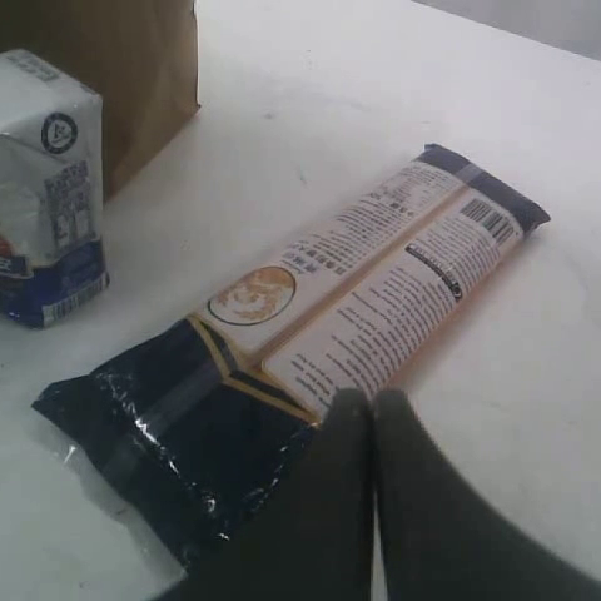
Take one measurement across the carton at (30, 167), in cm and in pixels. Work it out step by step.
True size ≈ 11.6 cm
Endpoints: (26, 51), (36, 326)
Size in the image = √((36 − 26)² + (326 − 51)²) = 275 px
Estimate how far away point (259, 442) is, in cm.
24.1
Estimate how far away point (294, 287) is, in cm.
29.9
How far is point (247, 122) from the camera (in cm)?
43.6
